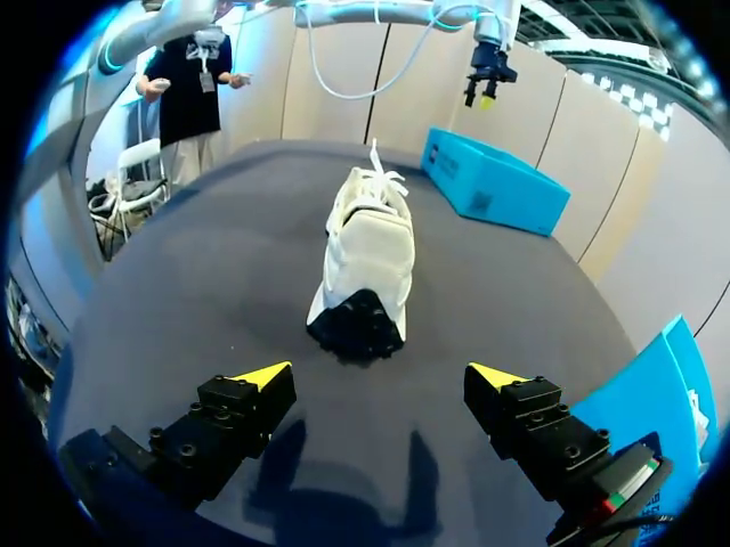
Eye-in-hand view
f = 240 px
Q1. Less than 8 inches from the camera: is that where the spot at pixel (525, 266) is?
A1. No

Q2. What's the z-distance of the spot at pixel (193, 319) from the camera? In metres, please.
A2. 0.187 metres

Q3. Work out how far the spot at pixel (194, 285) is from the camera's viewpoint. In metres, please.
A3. 0.217 metres

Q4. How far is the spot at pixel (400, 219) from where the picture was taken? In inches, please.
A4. 5.9 inches

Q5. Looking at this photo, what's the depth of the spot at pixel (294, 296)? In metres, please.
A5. 0.239 metres

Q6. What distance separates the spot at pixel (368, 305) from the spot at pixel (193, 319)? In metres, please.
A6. 0.186 metres

